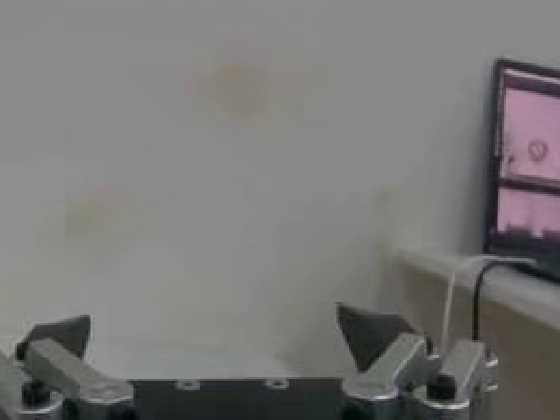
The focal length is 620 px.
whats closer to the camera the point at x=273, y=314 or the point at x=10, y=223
point at x=10, y=223

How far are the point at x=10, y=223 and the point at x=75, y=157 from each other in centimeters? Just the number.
10.5

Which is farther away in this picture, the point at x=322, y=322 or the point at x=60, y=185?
point at x=322, y=322

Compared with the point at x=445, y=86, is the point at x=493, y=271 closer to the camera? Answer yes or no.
Yes

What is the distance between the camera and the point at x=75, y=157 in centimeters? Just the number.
68.5

